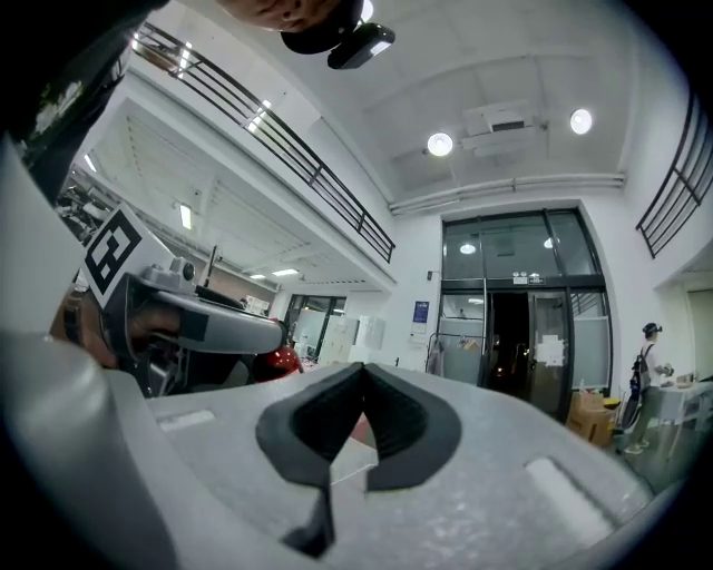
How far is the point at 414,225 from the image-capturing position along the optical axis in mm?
4416

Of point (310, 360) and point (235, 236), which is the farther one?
point (310, 360)

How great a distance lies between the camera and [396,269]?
4.20 m

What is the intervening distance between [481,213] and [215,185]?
18.194 ft

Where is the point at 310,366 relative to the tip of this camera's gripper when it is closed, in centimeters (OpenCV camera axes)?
(-132.9, 219.6, 391.0)

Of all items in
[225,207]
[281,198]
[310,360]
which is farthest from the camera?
[310,360]

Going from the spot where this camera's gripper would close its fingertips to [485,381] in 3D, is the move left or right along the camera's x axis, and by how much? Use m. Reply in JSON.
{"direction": "right", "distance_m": 2.316}

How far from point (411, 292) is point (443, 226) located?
6.936 feet

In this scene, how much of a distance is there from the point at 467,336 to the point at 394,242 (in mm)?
2982

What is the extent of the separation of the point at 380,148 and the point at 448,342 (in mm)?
5025

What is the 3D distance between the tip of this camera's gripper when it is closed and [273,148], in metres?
3.20

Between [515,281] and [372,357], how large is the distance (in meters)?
3.35

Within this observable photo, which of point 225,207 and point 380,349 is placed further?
point 380,349

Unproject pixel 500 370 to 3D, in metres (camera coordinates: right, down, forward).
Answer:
(2.589, 1.666, 2.383)

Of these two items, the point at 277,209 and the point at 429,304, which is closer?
the point at 277,209

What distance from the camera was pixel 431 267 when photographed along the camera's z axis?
368.1 centimetres

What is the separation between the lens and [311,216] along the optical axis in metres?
2.25

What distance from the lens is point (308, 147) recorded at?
2.37m

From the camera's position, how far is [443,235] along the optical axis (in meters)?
4.12

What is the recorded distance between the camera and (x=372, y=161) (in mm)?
3915

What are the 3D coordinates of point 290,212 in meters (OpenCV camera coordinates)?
(-0.925, -0.894, 2.003)

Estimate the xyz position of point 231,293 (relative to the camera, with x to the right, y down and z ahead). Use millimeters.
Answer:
(-5064, 488, 5589)

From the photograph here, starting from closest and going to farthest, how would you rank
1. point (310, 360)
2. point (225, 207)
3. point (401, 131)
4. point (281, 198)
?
point (281, 198)
point (225, 207)
point (401, 131)
point (310, 360)

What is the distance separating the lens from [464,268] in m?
3.51

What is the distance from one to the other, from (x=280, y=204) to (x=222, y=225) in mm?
2374

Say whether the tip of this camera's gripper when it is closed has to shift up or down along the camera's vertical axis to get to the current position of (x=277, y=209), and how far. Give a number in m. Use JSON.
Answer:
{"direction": "up", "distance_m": 0.974}

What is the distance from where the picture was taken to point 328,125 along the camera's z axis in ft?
9.45
